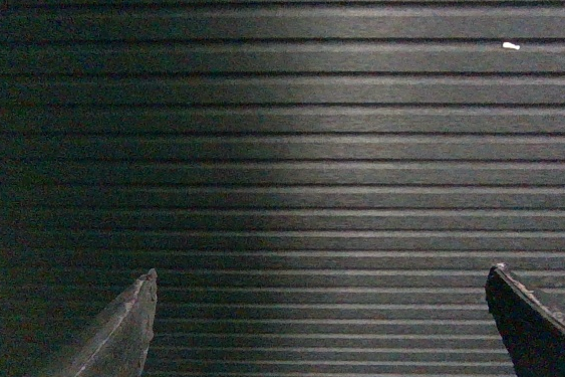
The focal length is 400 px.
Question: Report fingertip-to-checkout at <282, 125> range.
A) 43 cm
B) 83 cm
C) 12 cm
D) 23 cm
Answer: D

